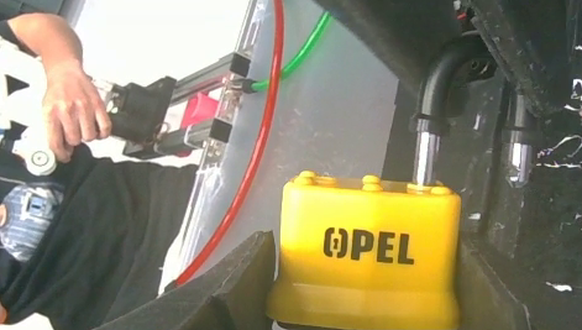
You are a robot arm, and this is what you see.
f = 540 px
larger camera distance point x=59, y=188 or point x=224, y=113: point x=59, y=188
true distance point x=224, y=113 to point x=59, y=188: 42.6 centimetres
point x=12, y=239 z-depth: 106.6 centimetres
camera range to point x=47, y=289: 108.2 centimetres
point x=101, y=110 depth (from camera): 99.9 centimetres
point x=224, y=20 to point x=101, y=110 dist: 27.4 centimetres
